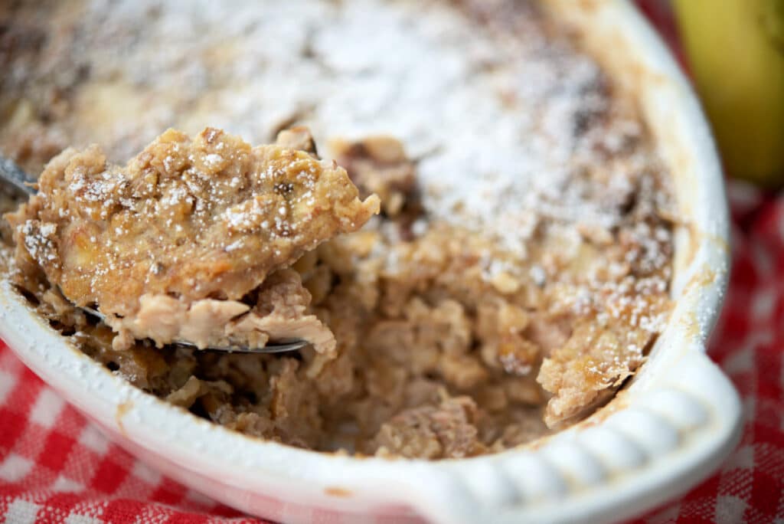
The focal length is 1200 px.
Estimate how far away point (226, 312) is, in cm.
28.5
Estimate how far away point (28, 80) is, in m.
0.383
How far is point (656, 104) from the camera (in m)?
0.390
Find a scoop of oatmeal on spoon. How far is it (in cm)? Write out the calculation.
Location: (188, 237)
Edges: (15, 240), (377, 213)
Span in the image = √((377 − 15)² + (240 − 213)²) = 363 px
True span ≈ 9.0 cm
Distance from the camera = focal length × true span / span in the image = 1200 × 9.0 / 363 = 29.8 cm
